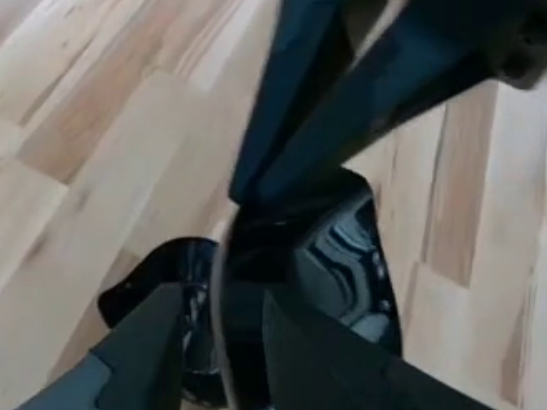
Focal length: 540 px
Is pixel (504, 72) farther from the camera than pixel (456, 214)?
no

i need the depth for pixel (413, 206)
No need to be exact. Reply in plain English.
The depth of pixel (413, 206) is 41 cm.

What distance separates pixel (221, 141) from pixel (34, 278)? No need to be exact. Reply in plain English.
As the crow flies, pixel (221, 141) to pixel (34, 278) is 16 cm.

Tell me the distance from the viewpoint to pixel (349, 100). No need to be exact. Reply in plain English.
The camera is separated from pixel (349, 100) by 13 cm.

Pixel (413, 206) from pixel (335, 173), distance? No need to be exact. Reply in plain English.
Pixel (335, 173) lies at a distance from pixel (413, 206) of about 27 cm.

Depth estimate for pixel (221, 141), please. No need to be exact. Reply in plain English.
In this image, the depth of pixel (221, 141) is roughly 37 cm.

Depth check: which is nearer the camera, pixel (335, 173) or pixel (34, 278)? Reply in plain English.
Looking at pixel (335, 173) and pixel (34, 278), what sits nearer the lens is pixel (335, 173).

